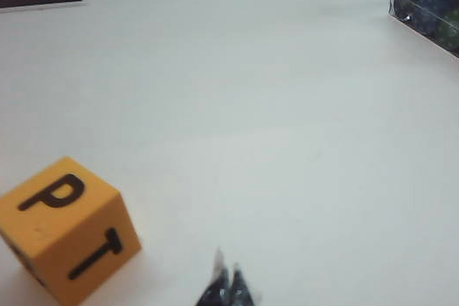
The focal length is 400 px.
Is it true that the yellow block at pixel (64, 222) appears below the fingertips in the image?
No.
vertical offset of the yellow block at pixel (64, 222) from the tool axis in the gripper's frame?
Down by 62 mm.
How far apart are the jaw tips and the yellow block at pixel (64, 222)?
137 mm.
